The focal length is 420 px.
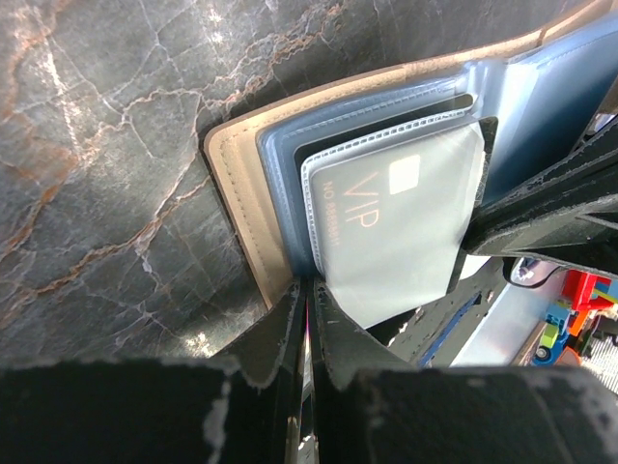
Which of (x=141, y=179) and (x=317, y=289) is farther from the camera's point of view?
(x=317, y=289)

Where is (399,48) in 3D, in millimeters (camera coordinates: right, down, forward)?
(33, -66, 151)

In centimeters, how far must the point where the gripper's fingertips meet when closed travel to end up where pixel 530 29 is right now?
20.5

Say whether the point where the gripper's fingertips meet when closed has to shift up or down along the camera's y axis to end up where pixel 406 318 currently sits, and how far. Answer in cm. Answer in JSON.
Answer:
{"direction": "down", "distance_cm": 3.3}

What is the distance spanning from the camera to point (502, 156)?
0.448ft

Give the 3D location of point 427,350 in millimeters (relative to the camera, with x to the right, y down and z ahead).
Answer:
(83, 83, 293)

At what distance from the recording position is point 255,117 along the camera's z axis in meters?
0.105

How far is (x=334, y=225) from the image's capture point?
0.119 m

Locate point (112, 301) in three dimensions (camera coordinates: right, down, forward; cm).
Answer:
(-4.7, 1.7, 10.1)

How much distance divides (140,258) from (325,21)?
0.274 ft

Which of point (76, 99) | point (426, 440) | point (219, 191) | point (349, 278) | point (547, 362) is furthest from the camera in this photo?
point (547, 362)

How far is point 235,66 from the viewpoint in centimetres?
10.4

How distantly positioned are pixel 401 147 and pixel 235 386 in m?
0.085

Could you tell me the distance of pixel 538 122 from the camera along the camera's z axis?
0.133 metres

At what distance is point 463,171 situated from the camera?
0.394 ft

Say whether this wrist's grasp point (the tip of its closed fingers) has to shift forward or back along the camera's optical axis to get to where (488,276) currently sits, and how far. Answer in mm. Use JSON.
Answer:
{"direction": "forward", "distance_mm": 189}

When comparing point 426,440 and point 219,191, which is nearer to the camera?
point 426,440

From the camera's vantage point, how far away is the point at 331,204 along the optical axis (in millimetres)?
113

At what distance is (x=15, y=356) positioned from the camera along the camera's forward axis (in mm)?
88

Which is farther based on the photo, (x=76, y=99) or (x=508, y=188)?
(x=508, y=188)

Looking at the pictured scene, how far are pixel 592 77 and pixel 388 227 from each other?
0.080 m

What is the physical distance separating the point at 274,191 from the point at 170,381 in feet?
0.280

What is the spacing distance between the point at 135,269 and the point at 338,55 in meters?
0.086

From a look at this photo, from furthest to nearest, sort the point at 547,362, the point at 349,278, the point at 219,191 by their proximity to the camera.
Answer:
the point at 547,362, the point at 349,278, the point at 219,191

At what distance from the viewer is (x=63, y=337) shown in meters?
0.095

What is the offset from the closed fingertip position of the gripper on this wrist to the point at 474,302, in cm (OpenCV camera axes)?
(13.3, 3.7, 18.3)

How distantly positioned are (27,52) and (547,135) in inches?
5.77
